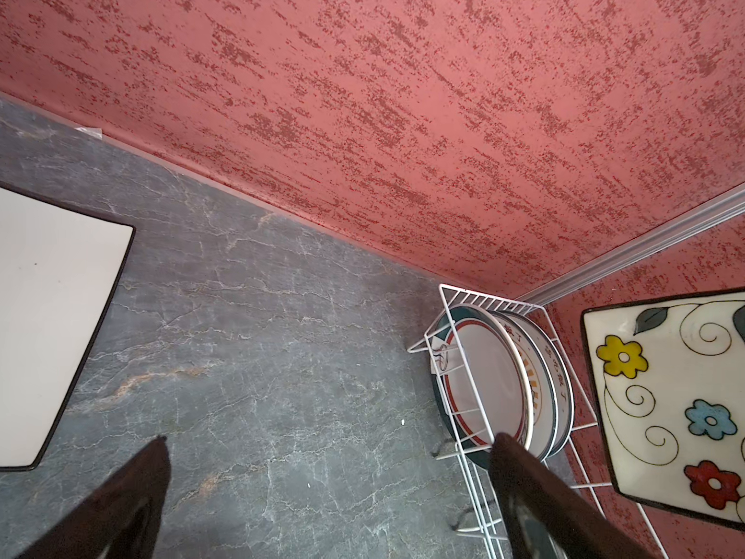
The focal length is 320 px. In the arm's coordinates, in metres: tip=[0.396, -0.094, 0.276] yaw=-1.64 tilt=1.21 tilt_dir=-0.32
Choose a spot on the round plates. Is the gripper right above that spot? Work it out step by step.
Round plates: pixel (494, 382)
Spot straight below the gripper: (151, 514)
Offset right in the image ≈ 0.343 m
Offset up in the image ≈ 0.127 m
Image right, in the arm's axes = (cos(yaw), sin(yaw)) = (cos(-1.64), sin(-1.64)) = (-0.069, -0.998)
Image up, in the arm's axes = (-sin(yaw), cos(yaw)) = (0.998, -0.069)
Move = offset right * image right + offset up * image up = 0.343 * (-0.069, -0.998) + 0.127 * (0.998, -0.069) = (0.103, -0.351) m
New position = tip + move = (0.396, -0.094) + (0.103, -0.351) = (0.499, -0.445) m
Length of the move = sqrt(0.103^2 + (-0.351)^2) = 0.366 m
Lined up (within 0.02 m)? 0.366 >= 0.02, so no
